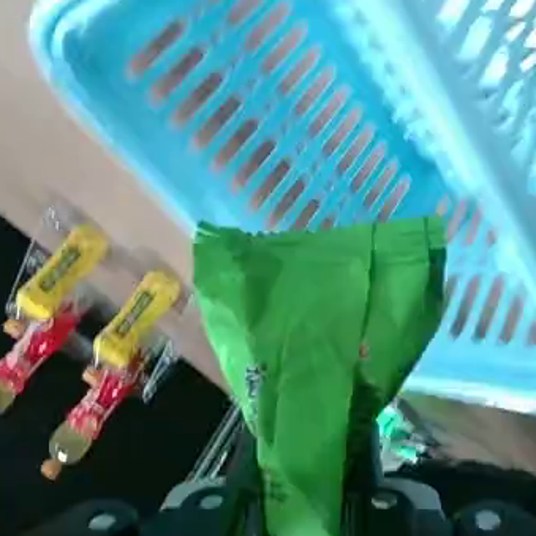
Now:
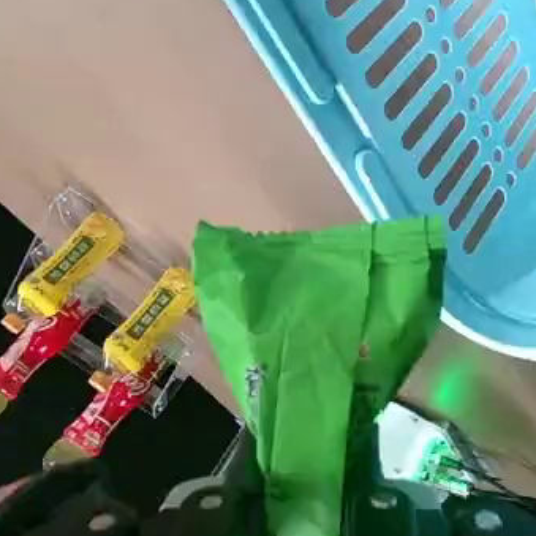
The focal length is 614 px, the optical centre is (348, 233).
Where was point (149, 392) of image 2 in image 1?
[138, 382]
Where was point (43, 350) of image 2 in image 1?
[43, 348]
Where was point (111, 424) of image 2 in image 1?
[106, 410]
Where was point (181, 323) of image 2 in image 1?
[162, 320]
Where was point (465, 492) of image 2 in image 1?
[415, 458]
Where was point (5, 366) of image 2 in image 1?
[10, 363]
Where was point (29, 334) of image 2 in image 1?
[29, 334]
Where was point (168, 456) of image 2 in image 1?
[163, 433]
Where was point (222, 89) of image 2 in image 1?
hidden
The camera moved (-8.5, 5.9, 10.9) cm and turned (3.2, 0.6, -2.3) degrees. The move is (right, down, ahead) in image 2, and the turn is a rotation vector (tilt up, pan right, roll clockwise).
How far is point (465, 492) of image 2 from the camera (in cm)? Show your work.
Same point in image 1: (415, 458)
Lens distortion: small
Without the rotation = (415, 458) rotated by (-3.2, -0.6, 2.3) degrees = (400, 500)
Shift in x = 400 - 465 = -65 px
Pixels from centre = 400 - 348 = 52 px
Depth = (focal length * move right - pixels from centre * move ahead) / shift = (614 * (-8.5) - 52 * 10.9) / (-65) = (-5219 - 566.8) / (-65) = -5785.8 / (-65) = 89.0 cm
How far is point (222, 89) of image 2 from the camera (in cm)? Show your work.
Same point in image 1: hidden, so can't triangulate
Depth by eye ~ 59.3 cm
